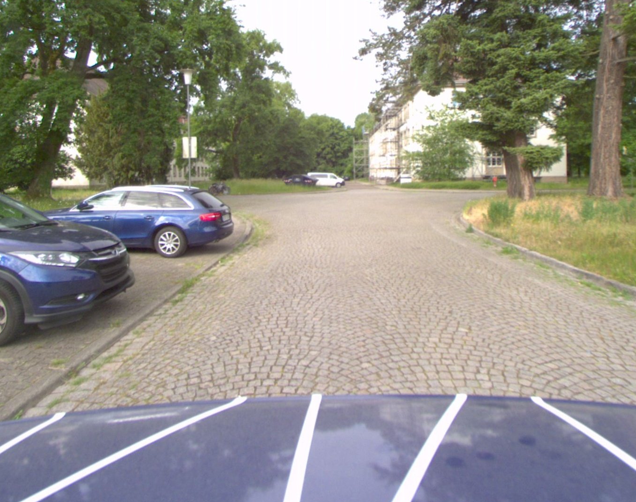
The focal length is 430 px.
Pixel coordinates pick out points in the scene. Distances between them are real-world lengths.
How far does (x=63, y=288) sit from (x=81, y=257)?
0.46 meters

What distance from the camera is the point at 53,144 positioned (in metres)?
23.9

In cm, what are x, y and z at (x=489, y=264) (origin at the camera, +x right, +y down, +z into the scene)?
(332, 22, 838)

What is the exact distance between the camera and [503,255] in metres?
9.19

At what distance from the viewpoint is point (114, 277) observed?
5.06 meters

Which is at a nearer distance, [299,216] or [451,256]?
[451,256]

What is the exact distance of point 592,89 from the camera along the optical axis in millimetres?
17899

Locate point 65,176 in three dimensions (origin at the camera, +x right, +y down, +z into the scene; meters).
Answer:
(-26.48, -7.97, 44.36)

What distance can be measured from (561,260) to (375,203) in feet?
52.8

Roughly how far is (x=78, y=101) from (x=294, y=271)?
19.1 metres

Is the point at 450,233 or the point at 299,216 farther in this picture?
the point at 299,216

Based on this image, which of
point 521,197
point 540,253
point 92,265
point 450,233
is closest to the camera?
point 92,265

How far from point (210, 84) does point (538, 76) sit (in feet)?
59.2

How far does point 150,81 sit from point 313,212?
12.9 m

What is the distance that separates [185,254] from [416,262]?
4629 mm

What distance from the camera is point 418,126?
5089cm

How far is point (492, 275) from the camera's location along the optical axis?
24.4 ft

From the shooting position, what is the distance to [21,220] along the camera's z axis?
216 inches

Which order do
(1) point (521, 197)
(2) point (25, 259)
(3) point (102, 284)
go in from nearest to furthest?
(2) point (25, 259) → (3) point (102, 284) → (1) point (521, 197)

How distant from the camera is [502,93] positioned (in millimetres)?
14573

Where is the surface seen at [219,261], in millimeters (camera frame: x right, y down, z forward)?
(-2075, 171, 9282)

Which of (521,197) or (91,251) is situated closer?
(91,251)

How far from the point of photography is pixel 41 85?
20.1 meters
